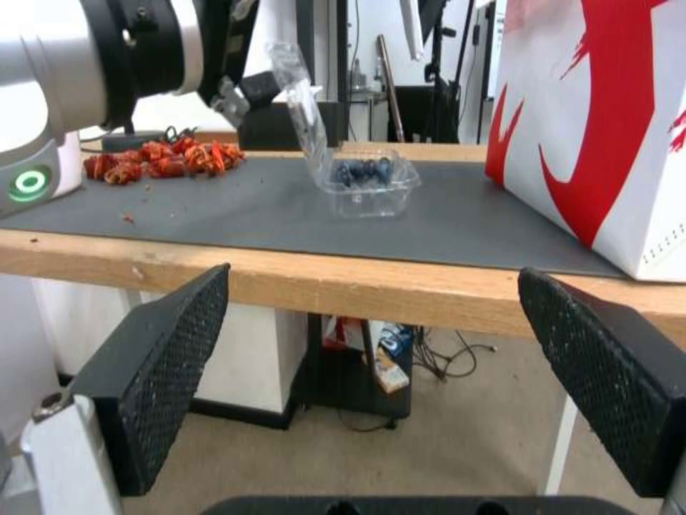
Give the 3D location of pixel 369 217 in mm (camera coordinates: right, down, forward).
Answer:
(27, -33, 363)

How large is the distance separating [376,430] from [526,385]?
63.4cm

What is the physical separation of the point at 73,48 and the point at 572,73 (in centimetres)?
36.1

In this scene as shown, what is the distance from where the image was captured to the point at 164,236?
0.324m

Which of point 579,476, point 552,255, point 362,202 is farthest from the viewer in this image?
point 579,476

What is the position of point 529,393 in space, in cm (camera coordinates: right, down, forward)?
(71.4, 38.6, 132.4)

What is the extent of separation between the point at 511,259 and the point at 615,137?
0.097 metres

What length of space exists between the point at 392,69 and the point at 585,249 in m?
2.558

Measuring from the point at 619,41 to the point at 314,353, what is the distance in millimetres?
1250

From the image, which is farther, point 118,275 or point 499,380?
point 499,380

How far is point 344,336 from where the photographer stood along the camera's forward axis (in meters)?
1.441

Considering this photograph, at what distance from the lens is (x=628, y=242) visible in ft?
0.796

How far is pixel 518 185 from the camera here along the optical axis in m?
0.401

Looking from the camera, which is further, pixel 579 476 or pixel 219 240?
pixel 579 476

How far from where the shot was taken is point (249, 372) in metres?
1.187

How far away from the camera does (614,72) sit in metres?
0.250

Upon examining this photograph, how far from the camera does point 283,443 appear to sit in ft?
3.807

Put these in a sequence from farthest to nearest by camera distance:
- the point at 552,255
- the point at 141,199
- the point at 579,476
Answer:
the point at 579,476 > the point at 141,199 > the point at 552,255

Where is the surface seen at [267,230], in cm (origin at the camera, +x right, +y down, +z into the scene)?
(-7.3, -2.1, 33.3)

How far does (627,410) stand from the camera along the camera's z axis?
77mm

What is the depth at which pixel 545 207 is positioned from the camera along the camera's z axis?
1.151 feet

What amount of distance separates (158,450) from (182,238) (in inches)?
10.71

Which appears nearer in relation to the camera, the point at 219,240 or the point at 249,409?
the point at 219,240
